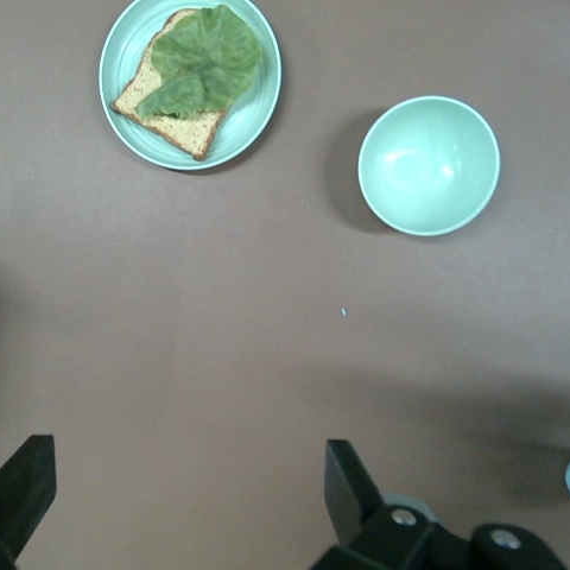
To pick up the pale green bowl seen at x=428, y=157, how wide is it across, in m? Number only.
0.13
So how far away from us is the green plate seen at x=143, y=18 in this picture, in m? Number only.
0.50
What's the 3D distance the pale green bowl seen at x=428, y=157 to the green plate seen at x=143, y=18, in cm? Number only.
35
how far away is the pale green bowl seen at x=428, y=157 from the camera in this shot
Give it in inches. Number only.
19
